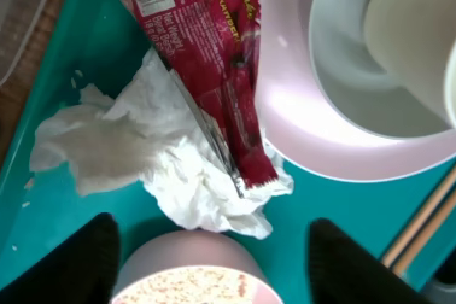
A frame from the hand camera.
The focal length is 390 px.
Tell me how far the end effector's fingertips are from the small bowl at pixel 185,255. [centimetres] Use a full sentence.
The separation between the fingertips and the small bowl at pixel 185,255 measures 14.8 centimetres.

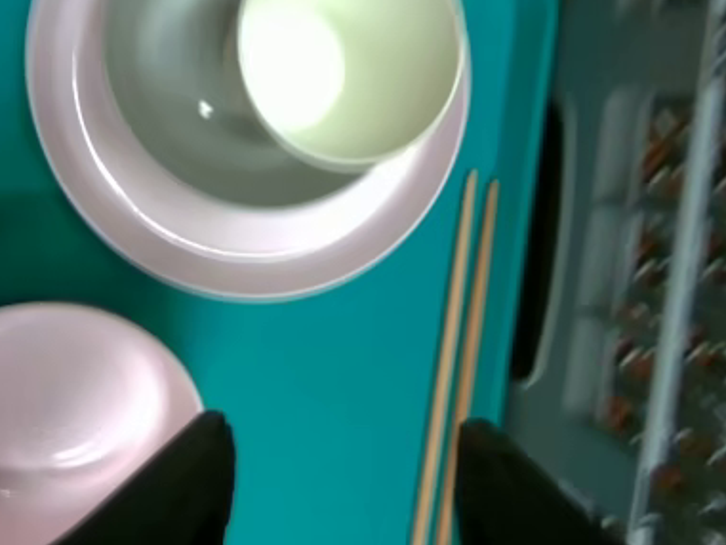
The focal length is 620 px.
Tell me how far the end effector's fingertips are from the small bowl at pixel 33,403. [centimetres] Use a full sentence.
The separation between the fingertips and the small bowl at pixel 33,403 measures 21.0 centimetres.

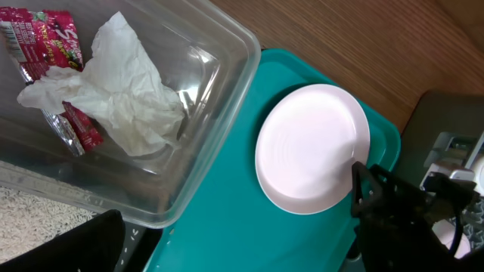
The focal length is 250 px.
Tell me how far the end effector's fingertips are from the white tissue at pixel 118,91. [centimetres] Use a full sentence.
The separation between the fingertips and the white tissue at pixel 118,91 measures 20.5 centimetres.

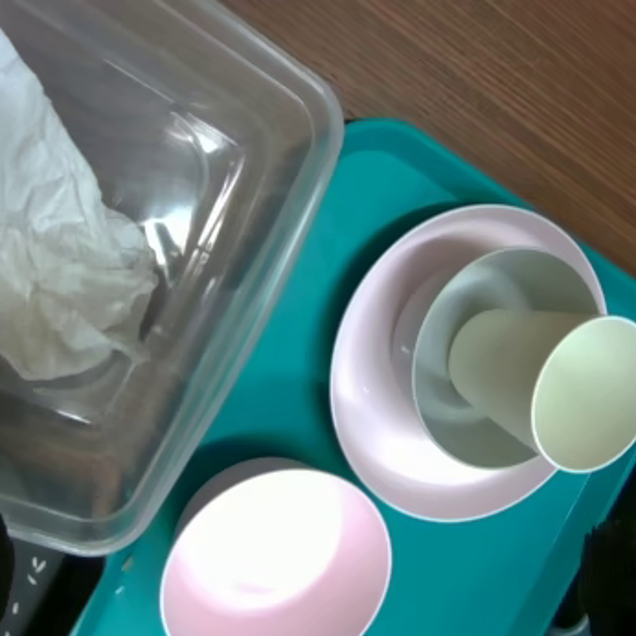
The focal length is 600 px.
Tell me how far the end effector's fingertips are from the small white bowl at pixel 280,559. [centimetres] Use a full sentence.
The separation between the fingertips and the small white bowl at pixel 280,559 measures 26.2 centimetres.

